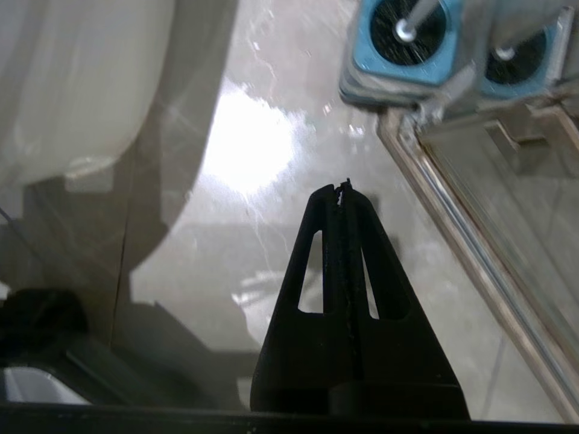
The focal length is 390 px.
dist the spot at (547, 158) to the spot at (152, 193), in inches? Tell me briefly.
approx 18.7 inches

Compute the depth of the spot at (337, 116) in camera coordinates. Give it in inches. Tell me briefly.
Close to 21.7 inches.

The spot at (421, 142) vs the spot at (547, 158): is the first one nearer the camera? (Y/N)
N.

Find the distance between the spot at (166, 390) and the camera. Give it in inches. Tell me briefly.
Roughly 22.8 inches from the viewpoint.

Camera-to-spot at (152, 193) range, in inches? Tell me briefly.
I'd estimate 21.8 inches.

